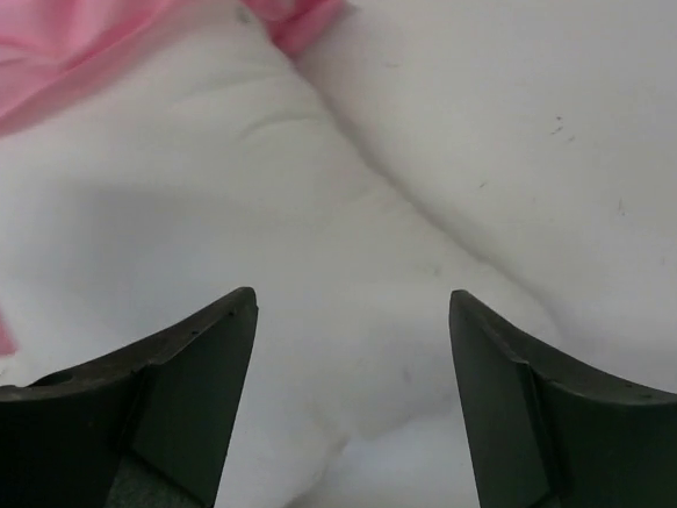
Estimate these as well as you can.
Q1. From the tips of the fingers, how far is it to the pillow @ (x=220, y=198)?
A1. 14.4 centimetres

Q2. Ignoring left-right and up-down, how far ahead of the fingers along the gripper's pointing direction is the pillowcase @ (x=80, y=23)?
A2. 20.1 centimetres

Q3. To center the gripper on the pillowcase @ (x=80, y=23), go left or right?
A3. left

